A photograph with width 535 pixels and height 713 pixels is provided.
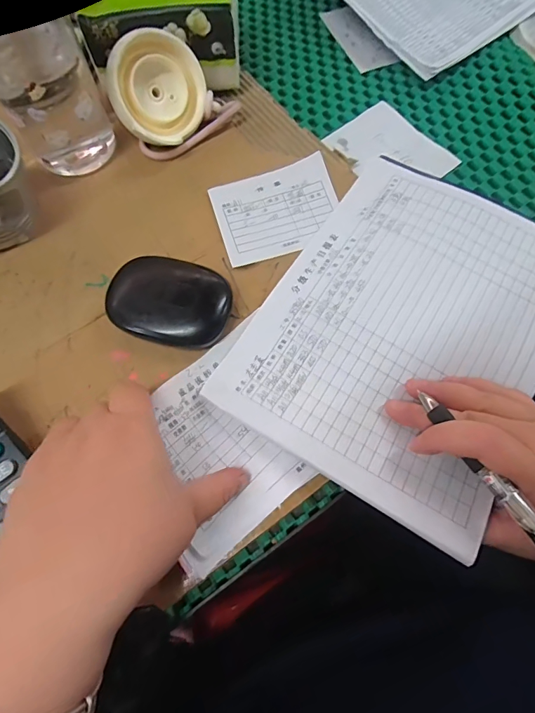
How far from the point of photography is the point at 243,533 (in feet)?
0.795

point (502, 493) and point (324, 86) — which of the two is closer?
point (502, 493)

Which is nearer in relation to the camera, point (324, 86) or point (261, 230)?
point (261, 230)

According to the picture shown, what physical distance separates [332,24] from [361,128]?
0.169m

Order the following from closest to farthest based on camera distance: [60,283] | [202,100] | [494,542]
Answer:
[494,542] < [60,283] < [202,100]

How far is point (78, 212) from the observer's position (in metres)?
0.342

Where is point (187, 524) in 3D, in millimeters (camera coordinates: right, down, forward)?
(-40, 85, 201)

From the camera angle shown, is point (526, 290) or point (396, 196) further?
point (396, 196)

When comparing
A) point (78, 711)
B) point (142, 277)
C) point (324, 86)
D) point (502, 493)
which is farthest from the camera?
point (324, 86)

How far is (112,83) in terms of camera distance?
320mm

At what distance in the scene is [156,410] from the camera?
0.824ft

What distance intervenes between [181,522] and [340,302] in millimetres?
180

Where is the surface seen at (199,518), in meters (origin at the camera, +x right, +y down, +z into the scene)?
(-0.036, 0.086, 0.209)

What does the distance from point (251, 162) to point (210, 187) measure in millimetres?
48

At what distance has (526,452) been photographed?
212 mm

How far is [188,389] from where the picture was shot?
0.899 ft

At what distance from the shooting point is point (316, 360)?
278 mm

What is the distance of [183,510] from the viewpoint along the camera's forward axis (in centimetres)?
20.2

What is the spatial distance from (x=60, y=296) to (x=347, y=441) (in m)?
0.243

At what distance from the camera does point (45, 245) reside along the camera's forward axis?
0.329 metres

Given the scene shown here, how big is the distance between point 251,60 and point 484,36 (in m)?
0.248

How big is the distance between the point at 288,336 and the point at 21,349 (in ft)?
0.648

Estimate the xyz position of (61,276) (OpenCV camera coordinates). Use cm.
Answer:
(-16.4, -6.4, 31.6)
